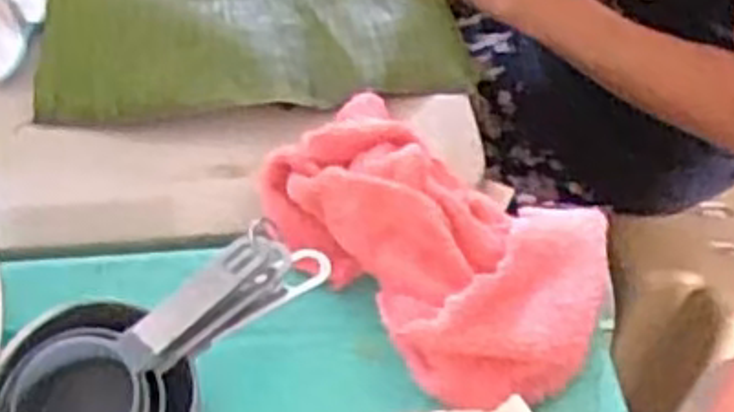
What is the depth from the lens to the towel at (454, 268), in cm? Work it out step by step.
Edge pixels: (260, 169), (591, 343)
True size across the line of sight ≈ 18.4 cm
Size in pixels = sqrt((591 - 260)^2 + (343 - 169)^2) = 374 px
Focal length ≈ 1070 px
Distance = focal length * true size / size in pixels = 1070 * 18.4 / 374 = 52.6 cm
